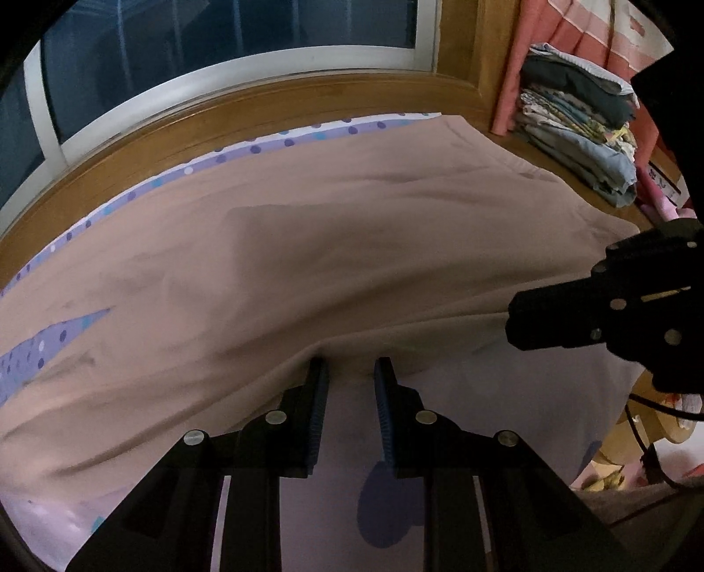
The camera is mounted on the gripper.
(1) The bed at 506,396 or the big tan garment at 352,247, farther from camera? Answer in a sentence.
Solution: The more distant is the big tan garment.
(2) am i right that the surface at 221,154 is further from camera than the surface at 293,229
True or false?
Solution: true
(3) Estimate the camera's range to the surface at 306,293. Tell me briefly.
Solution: 151 millimetres from the camera.
